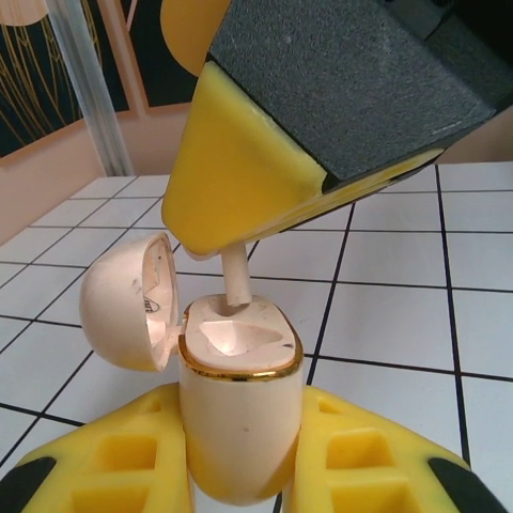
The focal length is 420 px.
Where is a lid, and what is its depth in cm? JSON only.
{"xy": [128, 294], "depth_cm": 6.7}
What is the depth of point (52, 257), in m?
0.57
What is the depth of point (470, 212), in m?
0.47
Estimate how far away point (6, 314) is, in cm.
46.9
